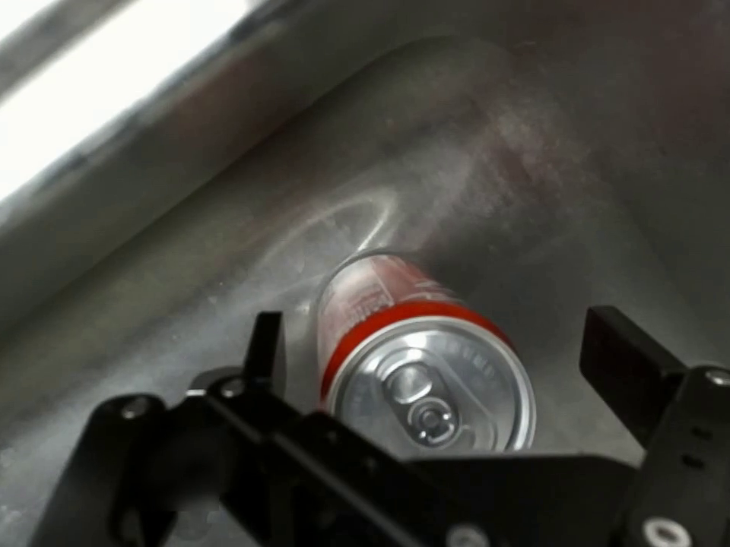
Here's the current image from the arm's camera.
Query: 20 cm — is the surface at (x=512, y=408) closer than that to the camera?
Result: yes
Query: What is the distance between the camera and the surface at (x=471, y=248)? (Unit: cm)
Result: Depth: 24.1 cm.
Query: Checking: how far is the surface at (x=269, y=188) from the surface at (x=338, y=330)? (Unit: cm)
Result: They're about 8.9 cm apart.
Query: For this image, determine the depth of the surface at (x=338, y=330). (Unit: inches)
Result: It's about 6.5 in away.
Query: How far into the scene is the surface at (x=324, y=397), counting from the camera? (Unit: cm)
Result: The camera is 14.5 cm from the surface at (x=324, y=397).
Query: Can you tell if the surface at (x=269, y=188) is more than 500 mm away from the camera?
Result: no
